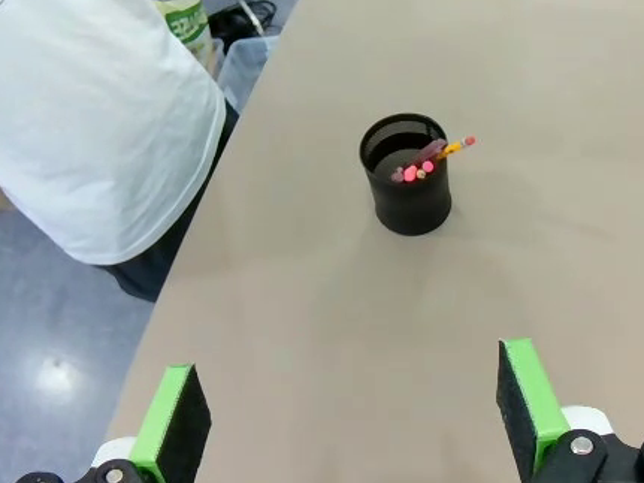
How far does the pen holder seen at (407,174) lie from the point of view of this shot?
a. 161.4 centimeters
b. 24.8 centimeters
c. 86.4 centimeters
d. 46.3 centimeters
d. 46.3 centimeters
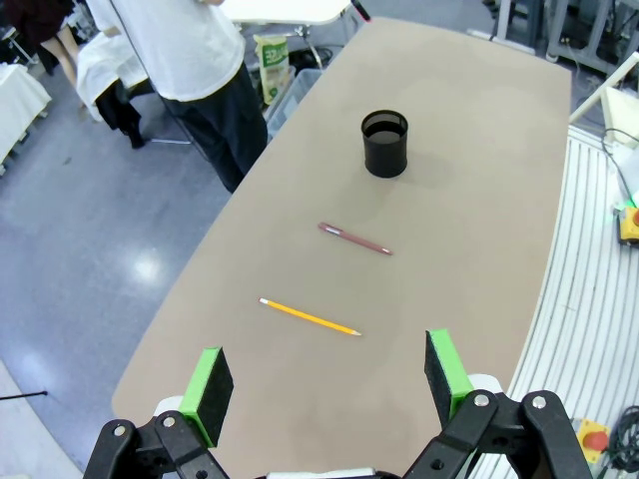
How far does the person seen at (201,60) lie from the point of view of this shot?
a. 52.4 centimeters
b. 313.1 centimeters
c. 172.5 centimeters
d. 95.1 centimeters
d. 95.1 centimeters
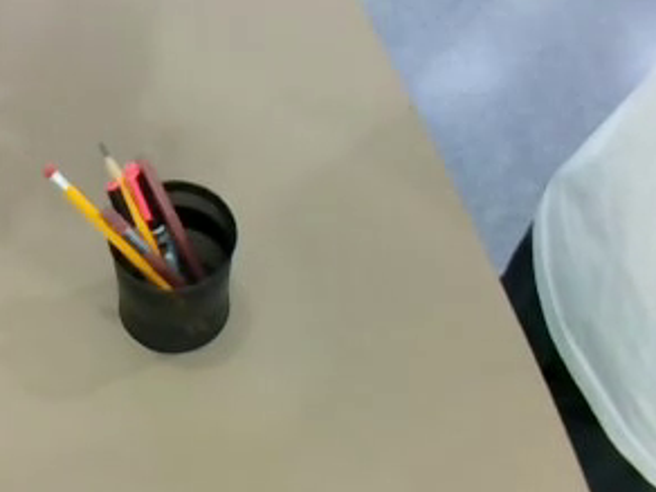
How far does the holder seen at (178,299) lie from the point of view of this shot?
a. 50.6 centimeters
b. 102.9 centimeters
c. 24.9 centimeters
a. 50.6 centimeters
